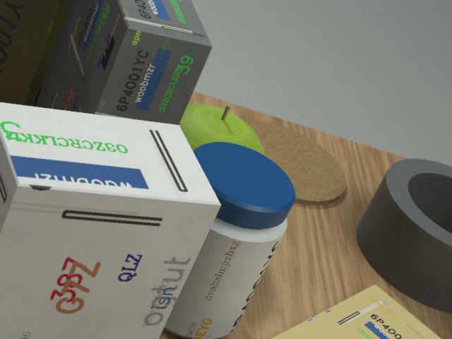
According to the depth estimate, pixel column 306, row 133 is 37.2 inches from the camera.
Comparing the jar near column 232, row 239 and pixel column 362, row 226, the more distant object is pixel column 362, row 226.
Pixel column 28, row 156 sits 19.9 inches from the camera.
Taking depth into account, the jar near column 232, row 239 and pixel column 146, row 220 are 5.2 inches apart.
